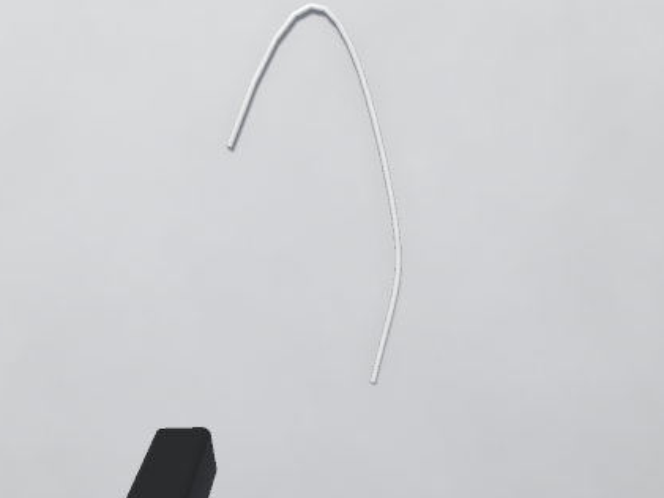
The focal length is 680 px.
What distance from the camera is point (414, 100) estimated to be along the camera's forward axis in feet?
1.039

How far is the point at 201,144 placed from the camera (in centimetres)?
31.2

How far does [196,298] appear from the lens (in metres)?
0.322

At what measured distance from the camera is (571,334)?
0.339 meters

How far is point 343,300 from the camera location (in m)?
0.327

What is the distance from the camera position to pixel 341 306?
32.8cm

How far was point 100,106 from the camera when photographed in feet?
1.005

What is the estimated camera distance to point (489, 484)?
34.8 centimetres
